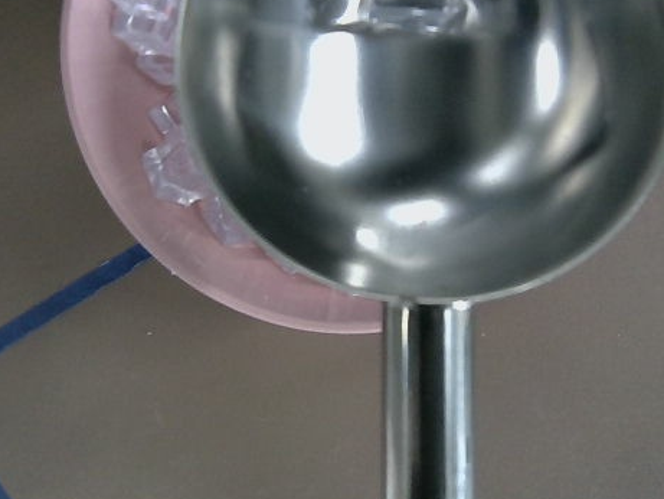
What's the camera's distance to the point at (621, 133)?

13.6 centimeters

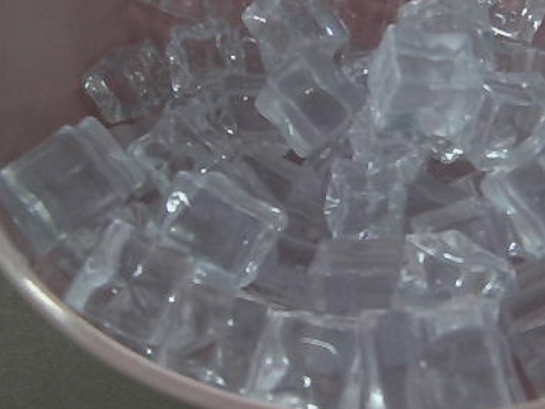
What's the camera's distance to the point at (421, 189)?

19.3 centimeters

